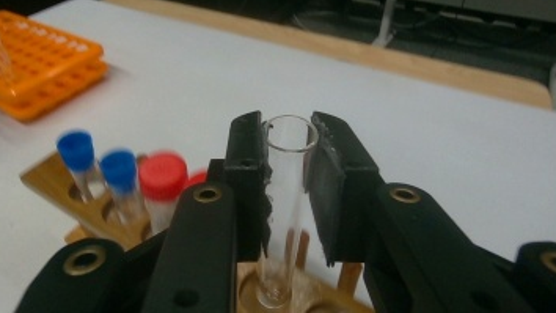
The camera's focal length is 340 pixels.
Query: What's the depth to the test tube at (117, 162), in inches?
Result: The depth is 6.4 inches.
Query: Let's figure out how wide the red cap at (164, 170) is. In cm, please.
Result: 1.9 centimetres
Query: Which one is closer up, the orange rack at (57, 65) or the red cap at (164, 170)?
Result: That would be the red cap.
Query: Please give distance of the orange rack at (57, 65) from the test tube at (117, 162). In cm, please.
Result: Close to 29.1 centimetres.
